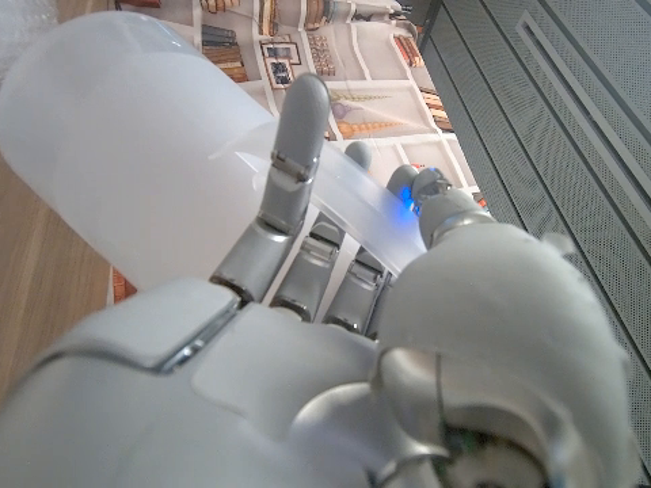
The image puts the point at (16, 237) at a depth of 38.9 centimeters.
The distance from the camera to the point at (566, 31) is 118.5 centimeters.
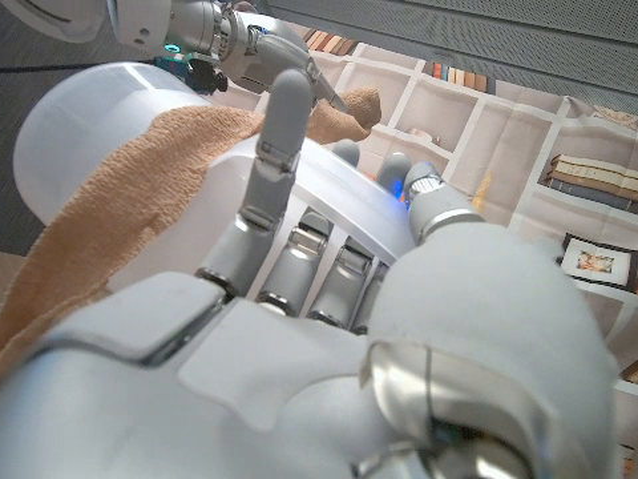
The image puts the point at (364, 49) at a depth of 79.6 centimeters.
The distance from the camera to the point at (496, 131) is 61.8 centimeters.
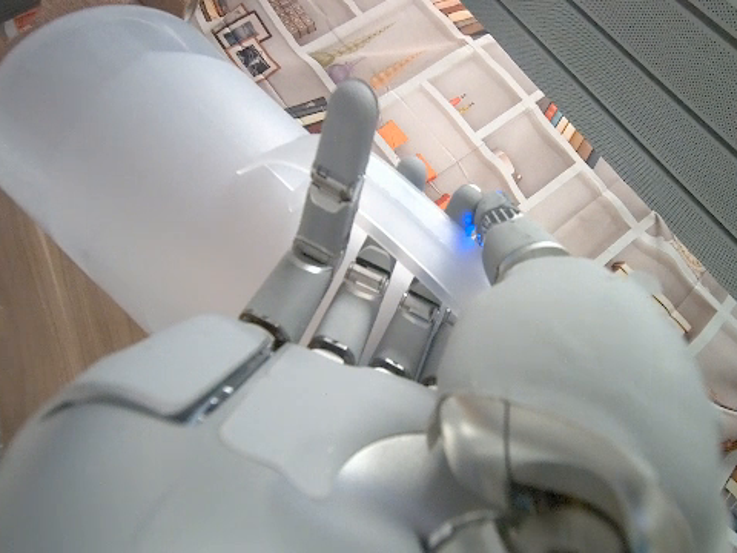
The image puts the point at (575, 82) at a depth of 137.8 centimeters.
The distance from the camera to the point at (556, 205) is 61.7 centimeters.
